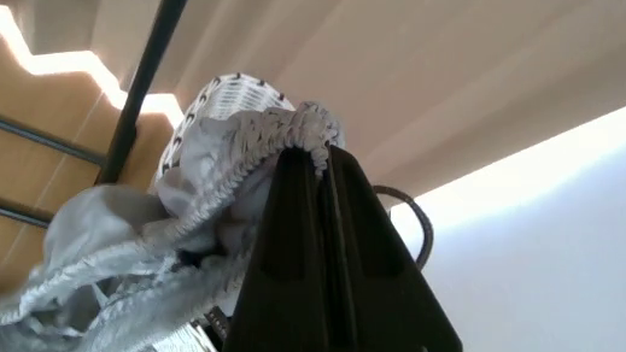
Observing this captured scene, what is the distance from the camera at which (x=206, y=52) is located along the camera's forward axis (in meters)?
0.713

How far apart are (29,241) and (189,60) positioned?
0.432m

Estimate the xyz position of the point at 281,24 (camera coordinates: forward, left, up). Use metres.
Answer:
(0.654, 0.054, 0.257)

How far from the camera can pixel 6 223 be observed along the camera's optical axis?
622 millimetres

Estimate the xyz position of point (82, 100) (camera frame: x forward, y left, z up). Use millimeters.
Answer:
(729, 452, 148)

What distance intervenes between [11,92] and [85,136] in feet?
0.467

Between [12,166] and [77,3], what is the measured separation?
1.010 feet

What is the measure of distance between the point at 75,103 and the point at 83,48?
0.107 meters

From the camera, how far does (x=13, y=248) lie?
0.620 m

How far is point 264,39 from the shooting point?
2.249 feet

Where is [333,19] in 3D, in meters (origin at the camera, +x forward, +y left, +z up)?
(0.647, -0.033, 0.260)

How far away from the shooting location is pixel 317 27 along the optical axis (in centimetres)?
66.0

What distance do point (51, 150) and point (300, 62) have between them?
0.491 meters

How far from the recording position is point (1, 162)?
631 mm

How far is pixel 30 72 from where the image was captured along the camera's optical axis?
0.685 m

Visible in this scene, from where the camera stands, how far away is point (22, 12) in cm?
64.4

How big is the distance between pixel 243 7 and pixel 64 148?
1.370 ft

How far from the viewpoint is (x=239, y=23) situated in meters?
0.651
